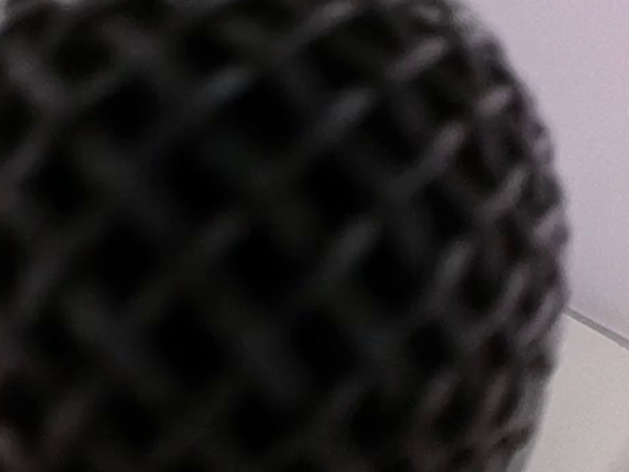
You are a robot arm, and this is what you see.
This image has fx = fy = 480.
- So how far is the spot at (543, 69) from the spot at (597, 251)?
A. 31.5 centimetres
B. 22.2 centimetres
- B. 22.2 centimetres
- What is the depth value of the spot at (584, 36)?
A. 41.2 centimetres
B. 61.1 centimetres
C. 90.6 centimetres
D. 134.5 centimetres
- A. 41.2 centimetres
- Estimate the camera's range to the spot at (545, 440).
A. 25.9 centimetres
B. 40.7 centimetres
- B. 40.7 centimetres
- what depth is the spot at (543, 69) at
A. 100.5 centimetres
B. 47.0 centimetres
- B. 47.0 centimetres
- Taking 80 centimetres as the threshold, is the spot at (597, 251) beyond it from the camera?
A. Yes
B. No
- B. No
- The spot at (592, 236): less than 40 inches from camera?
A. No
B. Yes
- B. Yes
